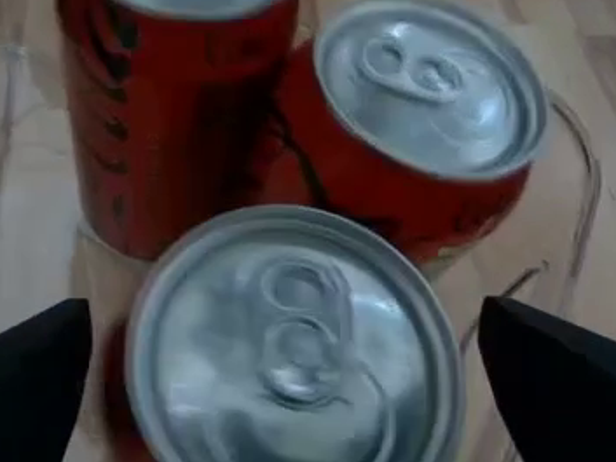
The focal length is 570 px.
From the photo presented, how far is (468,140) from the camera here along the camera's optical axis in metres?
0.13

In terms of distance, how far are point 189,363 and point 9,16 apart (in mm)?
251

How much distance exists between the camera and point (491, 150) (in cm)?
13.1

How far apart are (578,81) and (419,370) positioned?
0.970 feet

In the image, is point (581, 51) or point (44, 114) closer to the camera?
point (44, 114)

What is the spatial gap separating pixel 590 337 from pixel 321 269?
0.04 meters

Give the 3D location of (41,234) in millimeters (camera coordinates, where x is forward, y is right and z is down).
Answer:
(216, -108, 1)

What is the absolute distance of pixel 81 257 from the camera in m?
0.22

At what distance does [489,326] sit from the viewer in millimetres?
106

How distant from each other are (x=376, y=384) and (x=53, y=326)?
0.176 feet

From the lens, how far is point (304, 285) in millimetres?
103

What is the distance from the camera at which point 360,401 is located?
0.10 meters

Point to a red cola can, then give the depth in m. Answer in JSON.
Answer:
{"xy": [283, 377], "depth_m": 0.092}

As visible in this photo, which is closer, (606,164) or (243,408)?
(243,408)

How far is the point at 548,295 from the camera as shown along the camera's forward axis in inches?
10.52

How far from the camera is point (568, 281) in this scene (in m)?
0.27

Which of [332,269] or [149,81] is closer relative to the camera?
[332,269]

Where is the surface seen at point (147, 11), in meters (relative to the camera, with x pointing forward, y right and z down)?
(0.117, -0.034, -0.047)
